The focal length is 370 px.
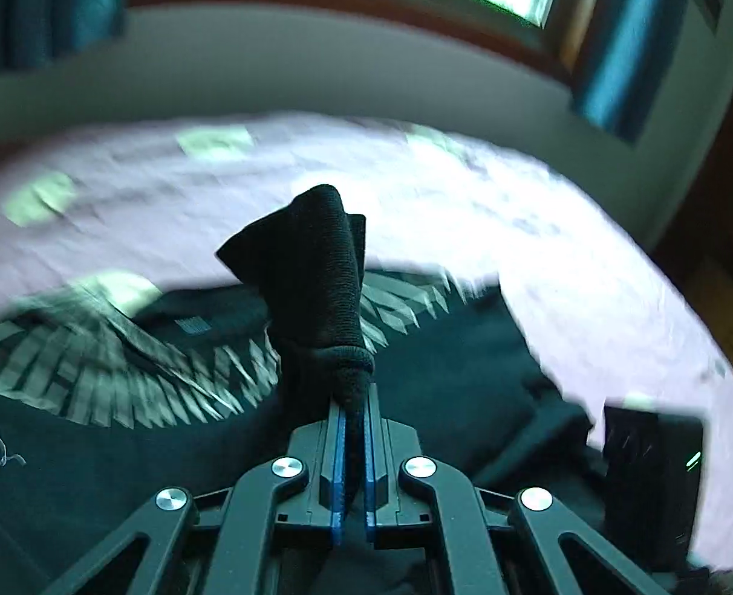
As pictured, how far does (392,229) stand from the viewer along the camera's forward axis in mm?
419

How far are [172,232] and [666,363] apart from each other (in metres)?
0.620

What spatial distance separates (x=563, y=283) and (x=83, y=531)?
53.9 cm

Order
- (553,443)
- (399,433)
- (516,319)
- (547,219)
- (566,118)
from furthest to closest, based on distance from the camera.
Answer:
1. (566,118)
2. (547,219)
3. (516,319)
4. (553,443)
5. (399,433)

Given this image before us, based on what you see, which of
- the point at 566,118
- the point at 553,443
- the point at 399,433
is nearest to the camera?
the point at 399,433

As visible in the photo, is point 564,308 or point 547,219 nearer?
point 564,308

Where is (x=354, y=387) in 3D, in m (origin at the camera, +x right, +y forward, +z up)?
(-0.004, 0.123, -0.030)

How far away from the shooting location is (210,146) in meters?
0.437

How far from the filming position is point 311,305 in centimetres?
14.3

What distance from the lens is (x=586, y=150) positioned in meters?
1.035

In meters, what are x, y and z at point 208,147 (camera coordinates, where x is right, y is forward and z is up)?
(-0.205, 0.434, 0.199)

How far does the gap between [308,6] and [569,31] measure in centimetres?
75.1

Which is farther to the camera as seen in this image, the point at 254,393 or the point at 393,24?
the point at 393,24

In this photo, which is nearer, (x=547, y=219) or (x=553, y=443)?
(x=553, y=443)

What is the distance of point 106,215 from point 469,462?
1.294 ft

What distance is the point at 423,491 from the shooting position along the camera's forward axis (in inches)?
2.96

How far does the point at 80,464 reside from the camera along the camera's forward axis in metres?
0.153

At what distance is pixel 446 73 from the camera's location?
0.711 m

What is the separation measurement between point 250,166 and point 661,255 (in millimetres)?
2114

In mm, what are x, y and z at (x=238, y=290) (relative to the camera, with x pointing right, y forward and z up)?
(-99, 280, 6)

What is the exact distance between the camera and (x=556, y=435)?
225mm

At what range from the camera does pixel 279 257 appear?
6.33 inches

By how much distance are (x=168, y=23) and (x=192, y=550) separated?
2.314ft
